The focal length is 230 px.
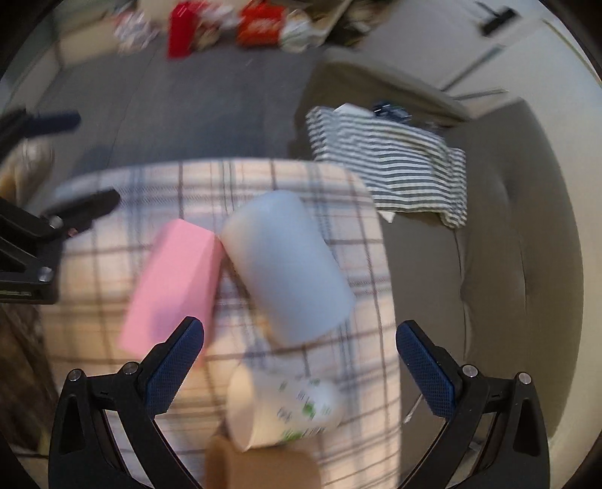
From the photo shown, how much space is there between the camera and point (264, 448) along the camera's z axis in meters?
0.15

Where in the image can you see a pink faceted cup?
(173,286)

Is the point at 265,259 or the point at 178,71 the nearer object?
the point at 265,259

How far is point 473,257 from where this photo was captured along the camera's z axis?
0.60m

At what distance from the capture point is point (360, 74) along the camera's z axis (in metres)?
0.47

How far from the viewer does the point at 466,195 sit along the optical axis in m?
0.60

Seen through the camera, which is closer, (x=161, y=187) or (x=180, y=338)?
(x=180, y=338)

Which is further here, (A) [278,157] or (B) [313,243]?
(A) [278,157]

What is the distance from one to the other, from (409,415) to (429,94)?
3.217 ft

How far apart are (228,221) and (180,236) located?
0.114 ft

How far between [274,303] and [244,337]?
65mm

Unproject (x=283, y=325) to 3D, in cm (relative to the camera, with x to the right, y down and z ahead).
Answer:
(-1.1, 4.8, 14.9)

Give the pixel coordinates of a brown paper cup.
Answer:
(260, 468)

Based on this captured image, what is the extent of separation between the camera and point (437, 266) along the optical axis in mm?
585

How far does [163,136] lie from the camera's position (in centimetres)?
66.5

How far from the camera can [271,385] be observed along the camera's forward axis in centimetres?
14.2

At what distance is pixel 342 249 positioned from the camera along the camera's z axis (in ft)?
0.79

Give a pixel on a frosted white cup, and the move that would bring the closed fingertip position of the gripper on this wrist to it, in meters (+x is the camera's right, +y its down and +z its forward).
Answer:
[286, 263], offset (-0.010, -0.030, 0.017)

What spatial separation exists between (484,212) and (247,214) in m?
0.74

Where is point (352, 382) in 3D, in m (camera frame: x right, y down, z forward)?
(0.055, 0.139, 0.218)
